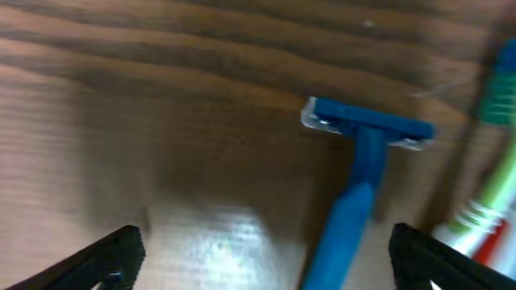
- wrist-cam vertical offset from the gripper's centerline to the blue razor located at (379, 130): up 4 cm
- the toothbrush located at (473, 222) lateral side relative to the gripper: right
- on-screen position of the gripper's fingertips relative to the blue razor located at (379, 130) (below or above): below
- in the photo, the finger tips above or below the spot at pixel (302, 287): above
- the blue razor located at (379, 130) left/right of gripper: right
